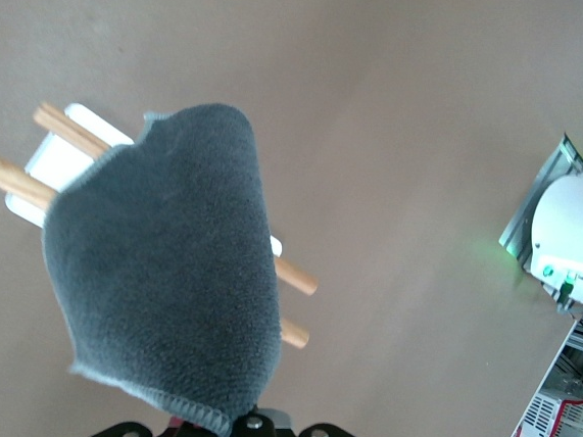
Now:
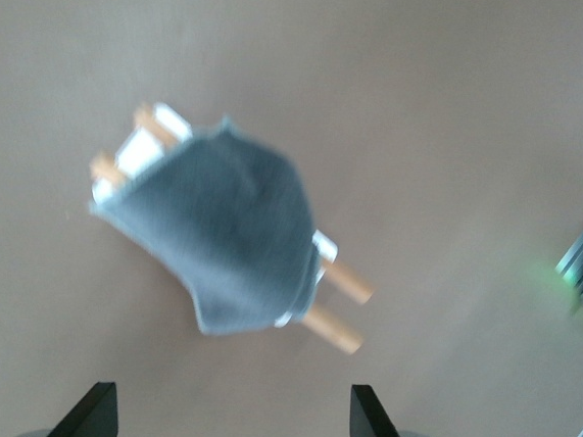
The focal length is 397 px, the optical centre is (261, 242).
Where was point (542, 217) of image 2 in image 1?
[482, 194]
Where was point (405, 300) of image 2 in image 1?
[356, 287]
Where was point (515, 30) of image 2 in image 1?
[440, 9]
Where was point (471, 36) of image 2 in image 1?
[398, 16]
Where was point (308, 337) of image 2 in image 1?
hidden
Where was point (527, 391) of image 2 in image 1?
[481, 364]
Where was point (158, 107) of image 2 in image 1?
[73, 103]
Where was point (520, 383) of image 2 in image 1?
[474, 357]
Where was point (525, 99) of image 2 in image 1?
[456, 78]
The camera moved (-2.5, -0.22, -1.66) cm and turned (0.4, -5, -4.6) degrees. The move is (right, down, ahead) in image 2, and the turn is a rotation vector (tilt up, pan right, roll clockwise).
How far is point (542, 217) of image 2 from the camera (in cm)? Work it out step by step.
In image 1: (482, 194)
Lens distortion: small
Corrected for the turn = (482, 194) rotated by (-0.4, 5, 4.6) degrees = (533, 215)
Shift in x = 533 − 542 = -9 px, too small to triangulate
Estimated depth ≈ 51.1 cm
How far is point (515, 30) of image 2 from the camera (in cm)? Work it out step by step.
In image 1: (440, 9)
Lens distortion: small
Corrected for the turn = (440, 9) rotated by (-0.4, 5, 4.6) degrees = (502, 19)
Shift in x = 502 − 515 = -13 px
Pixels from centre = 502 − 261 = 241 px
Depth = (focal length × move right − pixels from centre × move ahead) ÷ shift = (397 × (-2.5) − 241 × (-1.66)) ÷ (-13) = (-992.5 − (-400.06)) ÷ (-13) = -592.44 ÷ (-13) = 45.6 cm
